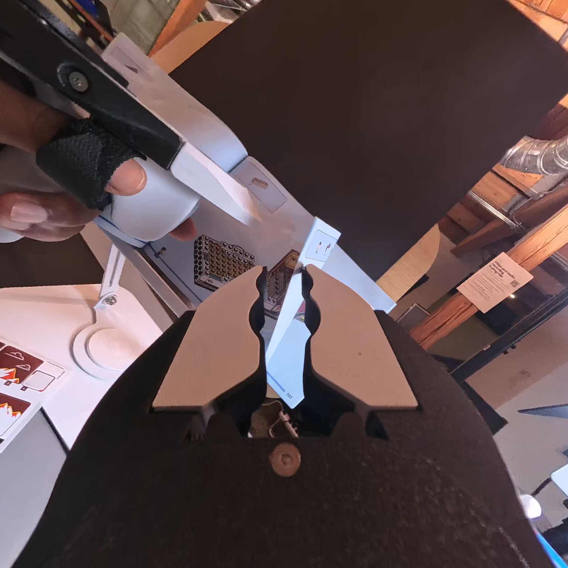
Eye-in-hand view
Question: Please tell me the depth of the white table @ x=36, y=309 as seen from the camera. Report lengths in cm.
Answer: 28.1

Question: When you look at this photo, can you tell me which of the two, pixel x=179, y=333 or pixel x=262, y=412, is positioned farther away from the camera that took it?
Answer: pixel x=262, y=412

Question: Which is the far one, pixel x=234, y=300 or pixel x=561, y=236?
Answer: pixel x=561, y=236

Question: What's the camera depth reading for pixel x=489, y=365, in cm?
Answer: 396.5

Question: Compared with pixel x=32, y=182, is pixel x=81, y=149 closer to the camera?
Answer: yes

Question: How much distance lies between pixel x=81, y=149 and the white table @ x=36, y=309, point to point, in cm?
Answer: 28.0

